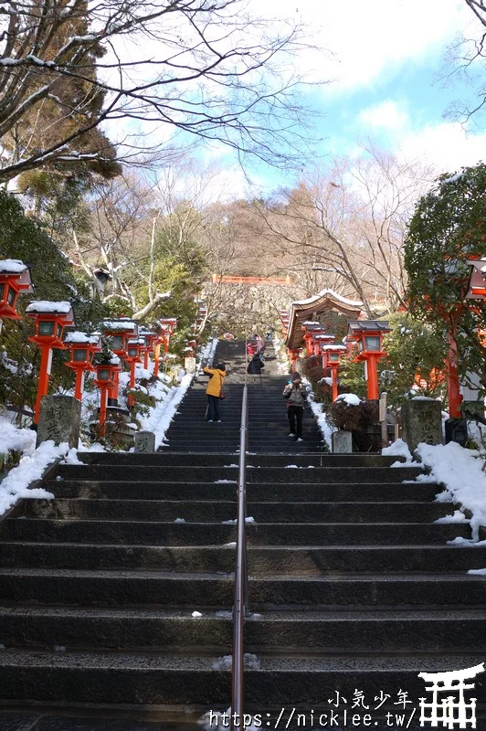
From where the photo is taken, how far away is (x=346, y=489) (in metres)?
5.35

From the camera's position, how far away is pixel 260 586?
12.9ft

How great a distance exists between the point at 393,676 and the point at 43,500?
3.15m

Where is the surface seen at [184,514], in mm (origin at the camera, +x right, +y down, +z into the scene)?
(-487, 1255, 4934)

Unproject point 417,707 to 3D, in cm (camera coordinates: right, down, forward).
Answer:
(91, 178, 305)

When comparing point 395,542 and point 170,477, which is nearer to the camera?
point 395,542

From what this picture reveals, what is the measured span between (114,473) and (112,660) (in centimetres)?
259

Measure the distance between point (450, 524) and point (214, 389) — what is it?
8528 millimetres

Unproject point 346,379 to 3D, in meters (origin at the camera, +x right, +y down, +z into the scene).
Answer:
(2.59, 0.35, 14.66)

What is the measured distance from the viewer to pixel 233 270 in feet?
101

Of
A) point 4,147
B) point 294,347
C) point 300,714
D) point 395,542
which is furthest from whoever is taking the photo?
point 294,347

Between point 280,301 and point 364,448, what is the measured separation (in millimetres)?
25543

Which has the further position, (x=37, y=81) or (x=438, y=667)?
(x=37, y=81)

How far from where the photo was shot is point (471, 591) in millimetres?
3885

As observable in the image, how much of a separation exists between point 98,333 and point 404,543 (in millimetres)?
7670

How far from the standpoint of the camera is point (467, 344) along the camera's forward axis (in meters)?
6.10

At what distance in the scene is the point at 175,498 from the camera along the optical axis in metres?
5.36

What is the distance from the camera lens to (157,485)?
5.39m

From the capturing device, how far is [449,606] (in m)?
3.86

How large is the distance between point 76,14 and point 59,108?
670 cm

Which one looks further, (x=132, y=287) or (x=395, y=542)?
(x=132, y=287)

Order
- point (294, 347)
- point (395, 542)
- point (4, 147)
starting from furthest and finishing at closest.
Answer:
point (294, 347), point (4, 147), point (395, 542)

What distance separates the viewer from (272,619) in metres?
3.57
